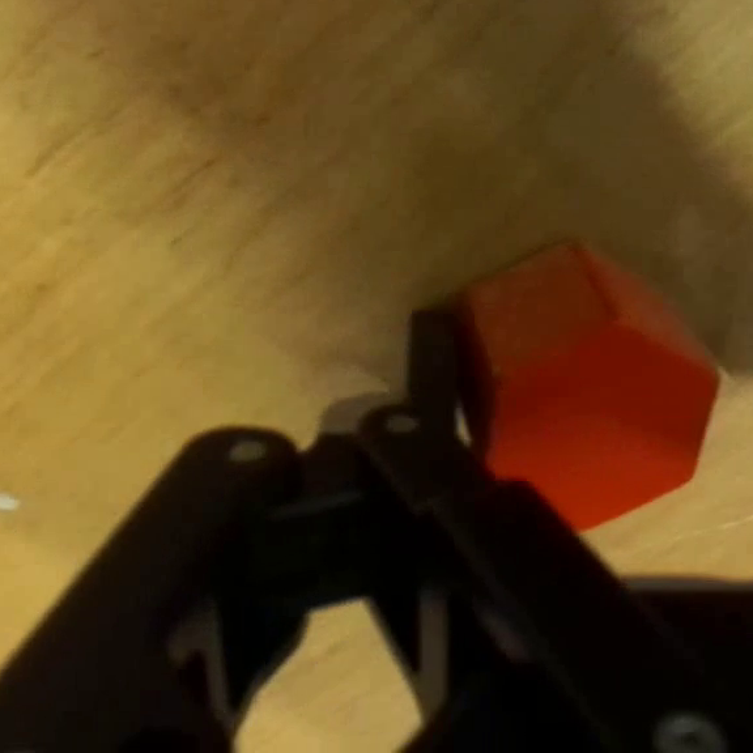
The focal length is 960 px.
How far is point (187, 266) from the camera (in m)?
0.152
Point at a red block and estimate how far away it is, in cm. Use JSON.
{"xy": [604, 415], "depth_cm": 13.8}
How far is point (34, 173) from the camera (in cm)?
14.1
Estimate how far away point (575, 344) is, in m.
0.133
